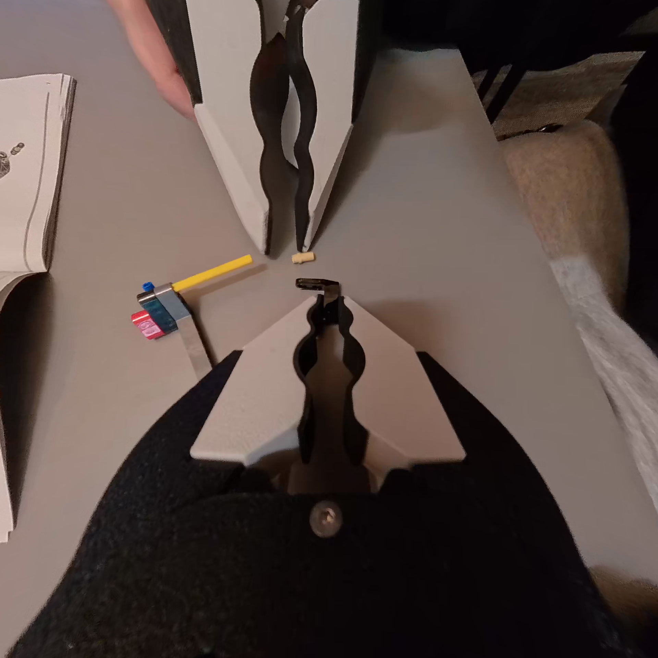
What's the depth of point [387, 95] in this frame in cm? No need to be exact. Answer: 19 centimeters.
camera to the black connector at [317, 283] distance pls
Give it in cm. No need to be exact. Answer: 15 centimeters.
Depth estimate for point [145, 338], please. Give it in cm. No need to be exact. Answer: 14 centimeters.
Which one's nearer, point [527, 110] or point [246, 154]? Answer: Point [246, 154].
